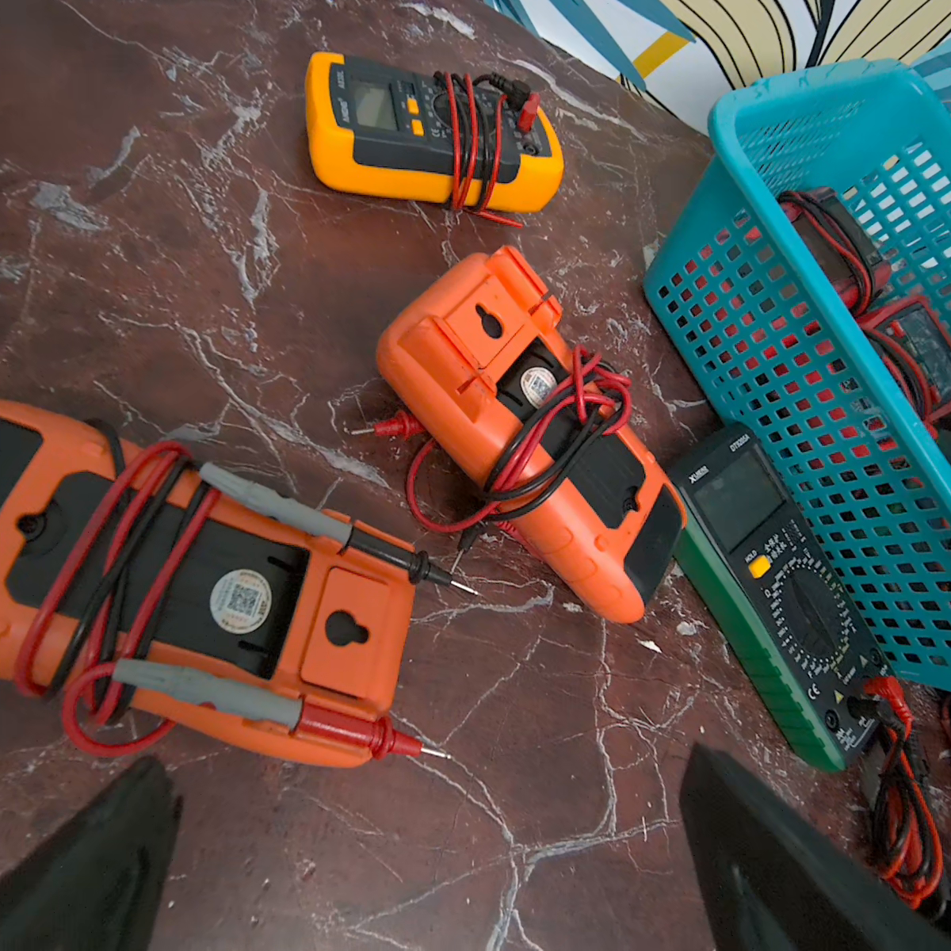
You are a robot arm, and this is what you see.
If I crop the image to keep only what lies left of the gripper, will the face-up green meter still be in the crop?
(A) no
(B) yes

A

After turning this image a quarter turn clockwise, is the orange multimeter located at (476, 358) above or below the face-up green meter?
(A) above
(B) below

A

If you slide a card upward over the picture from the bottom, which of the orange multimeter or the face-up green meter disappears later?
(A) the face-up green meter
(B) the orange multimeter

B

